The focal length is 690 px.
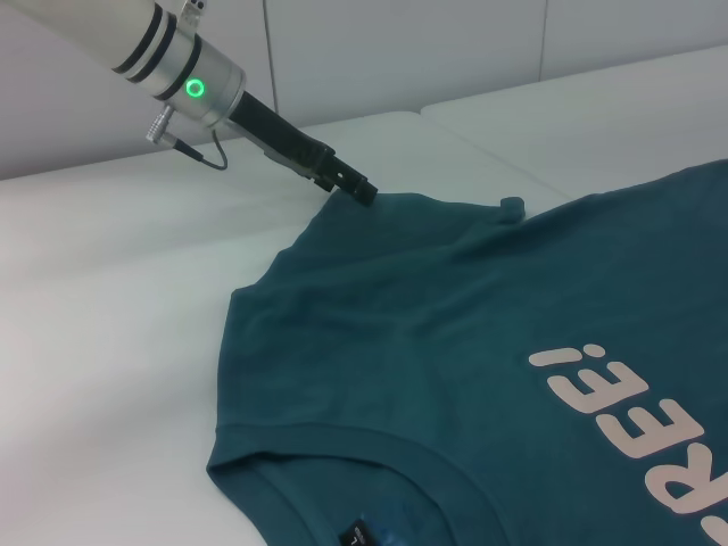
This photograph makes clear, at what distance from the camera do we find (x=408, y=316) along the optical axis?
19.47 inches

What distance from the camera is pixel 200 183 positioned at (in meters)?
0.72

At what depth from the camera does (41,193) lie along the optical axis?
27.70 inches

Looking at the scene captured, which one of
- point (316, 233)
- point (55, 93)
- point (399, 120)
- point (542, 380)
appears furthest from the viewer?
point (399, 120)

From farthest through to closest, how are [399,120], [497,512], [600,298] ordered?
1. [399,120]
2. [600,298]
3. [497,512]

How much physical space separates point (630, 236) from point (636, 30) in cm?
58.8

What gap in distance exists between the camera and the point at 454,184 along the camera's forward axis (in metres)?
0.69

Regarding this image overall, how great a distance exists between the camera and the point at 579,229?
1.959 ft

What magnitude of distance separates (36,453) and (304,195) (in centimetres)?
36.6

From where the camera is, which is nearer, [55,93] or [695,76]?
[55,93]

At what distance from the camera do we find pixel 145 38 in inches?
18.90

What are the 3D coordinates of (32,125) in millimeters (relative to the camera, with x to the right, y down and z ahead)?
(-369, -165, 760)

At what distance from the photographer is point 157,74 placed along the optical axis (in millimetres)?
502

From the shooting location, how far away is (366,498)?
35.5 cm

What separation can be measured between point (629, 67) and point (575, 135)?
0.31 m

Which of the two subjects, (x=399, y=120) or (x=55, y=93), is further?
(x=399, y=120)

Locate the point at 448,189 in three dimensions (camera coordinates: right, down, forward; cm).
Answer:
(7.8, -8.7, 68.6)

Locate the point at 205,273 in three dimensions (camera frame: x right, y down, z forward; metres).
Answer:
(-0.134, -0.003, 0.560)

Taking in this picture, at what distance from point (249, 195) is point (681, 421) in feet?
1.48

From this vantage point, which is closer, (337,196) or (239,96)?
(239,96)

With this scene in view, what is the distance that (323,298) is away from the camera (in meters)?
0.51

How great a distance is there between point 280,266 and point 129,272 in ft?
0.41

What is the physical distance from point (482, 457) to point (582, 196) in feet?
1.19
